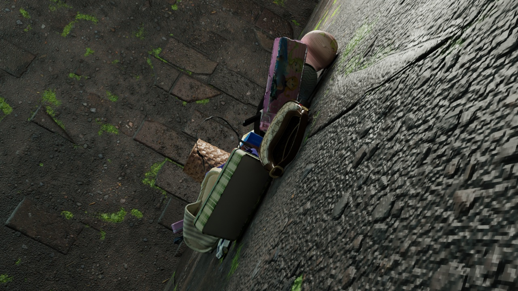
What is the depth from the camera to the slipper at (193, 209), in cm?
93.7
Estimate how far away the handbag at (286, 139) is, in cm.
78.8
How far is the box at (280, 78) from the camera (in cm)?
89.0
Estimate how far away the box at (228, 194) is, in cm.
85.1
